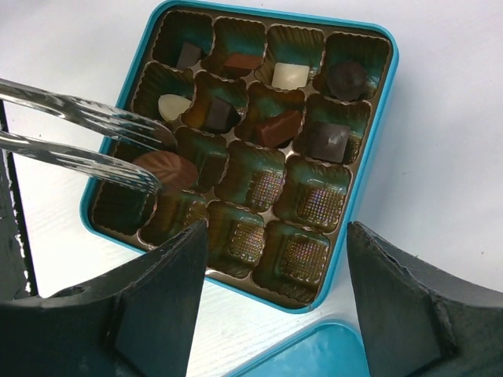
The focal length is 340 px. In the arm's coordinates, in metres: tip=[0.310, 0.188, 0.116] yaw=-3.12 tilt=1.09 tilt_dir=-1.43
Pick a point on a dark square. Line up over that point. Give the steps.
Dark square: at (328, 135)
Spot straight below the gripper: (308, 238)
Offset right in the image ≈ 0.019 m
Offset up in the image ≈ 0.070 m
Image right, in the arm's axes = (cos(yaw), sin(yaw)) = (cos(-3.12), sin(-3.12)) = (-1.000, -0.022)
Image up, in the arm's axes = (-sin(yaw), cos(yaw)) = (0.022, -1.000)
Move = offset right × image right + offset up × image up = 0.019 × (-1.000, -0.022) + 0.070 × (0.022, -1.000) = (-0.017, -0.070) m
Target = tip + move = (0.310, 0.188) + (-0.017, -0.070) = (0.293, 0.118) m
Length of the move = √((-0.017)² + (-0.070)²) = 0.072 m
Lined up before the move (within 0.02 m)? 0.072 ≥ 0.02, so no
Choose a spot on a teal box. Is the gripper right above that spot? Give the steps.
Teal box: at (296, 199)
Spot straight below the gripper: (308, 238)
Offset right in the image ≈ -0.007 m
Offset up in the image ≈ 0.028 m
Image right, in the arm's axes = (cos(yaw), sin(yaw)) = (cos(-3.12), sin(-3.12)) = (-1.000, -0.022)
Image up, in the arm's axes = (-sin(yaw), cos(yaw)) = (0.022, -1.000)
Move = offset right × image right + offset up × image up = -0.007 × (-1.000, -0.022) + 0.028 × (0.022, -1.000) = (0.008, -0.028) m
Target = tip + move = (0.310, 0.188) + (0.008, -0.028) = (0.318, 0.160) m
Length of the move = √(0.008² + (-0.028)²) = 0.029 m
Lined up (within 0.02 m)? 0.029 ≥ 0.02, so no
